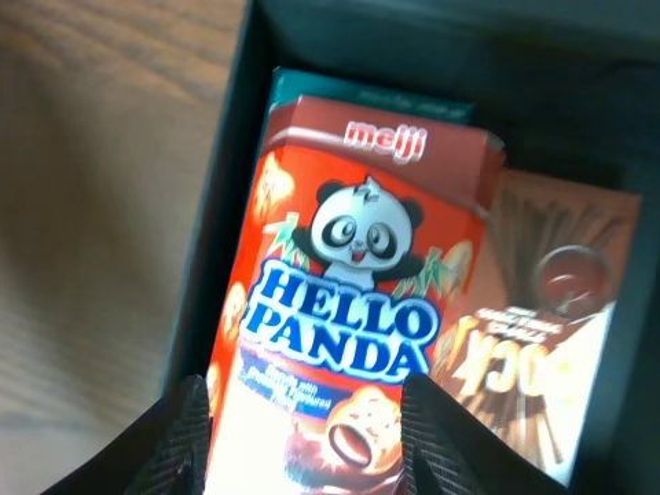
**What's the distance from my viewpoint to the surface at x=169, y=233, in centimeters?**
The surface at x=169, y=233 sits about 22.3 cm away.

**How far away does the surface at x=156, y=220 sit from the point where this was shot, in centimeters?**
It's roughly 22.3 cm from the lens.

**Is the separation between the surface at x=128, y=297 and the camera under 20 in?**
yes

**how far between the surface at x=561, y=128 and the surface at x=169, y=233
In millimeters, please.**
Approximately 188 mm.

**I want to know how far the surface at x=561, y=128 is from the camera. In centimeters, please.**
Roughly 19.6 cm.

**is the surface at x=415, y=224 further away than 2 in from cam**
yes

